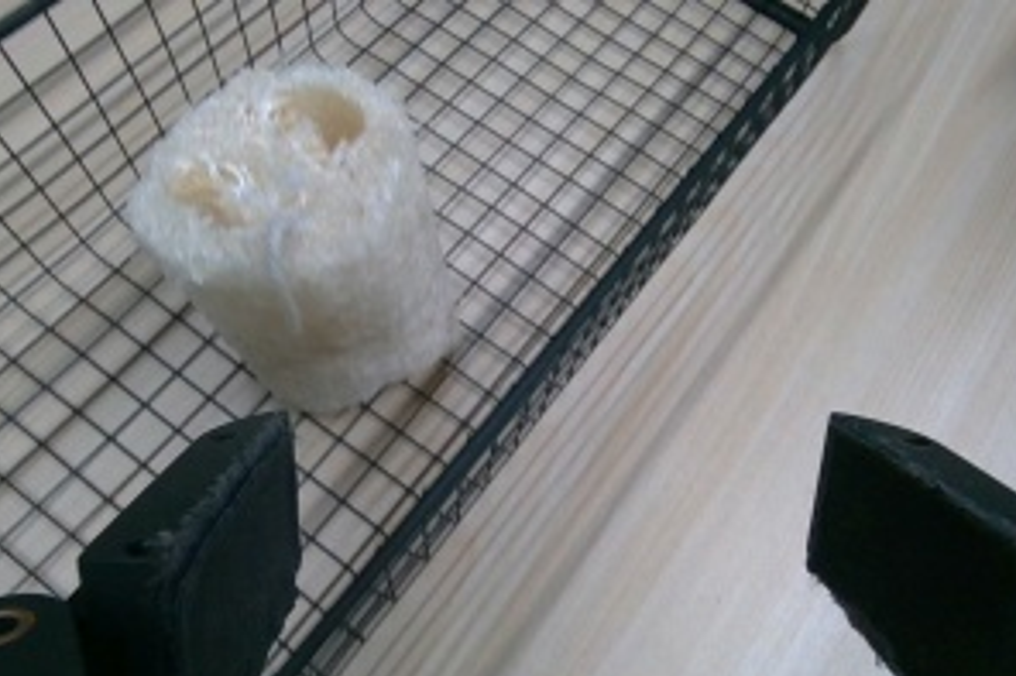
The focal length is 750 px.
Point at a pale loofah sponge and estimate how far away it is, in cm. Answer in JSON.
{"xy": [279, 217], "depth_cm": 14.3}
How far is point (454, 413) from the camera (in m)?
0.222
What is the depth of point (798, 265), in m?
0.251
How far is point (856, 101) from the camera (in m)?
0.278
